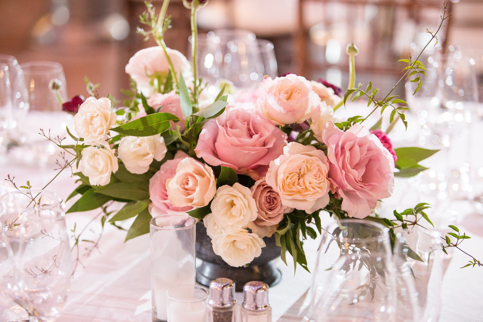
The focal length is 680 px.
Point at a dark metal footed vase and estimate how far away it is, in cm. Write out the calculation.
Location: (235, 273)
Endpoints: (196, 256), (281, 273)
Size in the image = √((281 − 196)² + (273 − 256)²) = 87 px
Physical size ≈ 13.4 cm
Depth = focal length × physical size ÷ size in the image = 680 × 13.4 ÷ 87 = 104.7 cm
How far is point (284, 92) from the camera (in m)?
0.951
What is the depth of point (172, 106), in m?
1.026
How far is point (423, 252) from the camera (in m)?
0.918
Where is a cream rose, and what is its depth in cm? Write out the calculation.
Location: (301, 177)
Endpoints: (287, 145), (315, 210)
Size in the image = √((315 − 287)² + (210 − 145)²) = 71 px
Physical size ≈ 9.4 cm
Depth = focal length × physical size ÷ size in the image = 680 × 9.4 ÷ 71 = 90.0 cm
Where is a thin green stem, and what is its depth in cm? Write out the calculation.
Location: (194, 51)
Endpoints: (194, 0), (196, 106)
Size in the image = √((196 − 194)² + (106 − 0)²) = 106 px
Physical size ≈ 16.6 cm
Depth = focal length × physical size ÷ size in the image = 680 × 16.6 ÷ 106 = 106.5 cm
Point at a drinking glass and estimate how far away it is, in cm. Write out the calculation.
Location: (44, 85)
Endpoints: (37, 61), (51, 111)
Size in the image = √((51 − 37)² + (111 − 61)²) = 52 px
Physical size ≈ 10.0 cm
Depth = focal length × physical size ÷ size in the image = 680 × 10.0 ÷ 52 = 130.8 cm
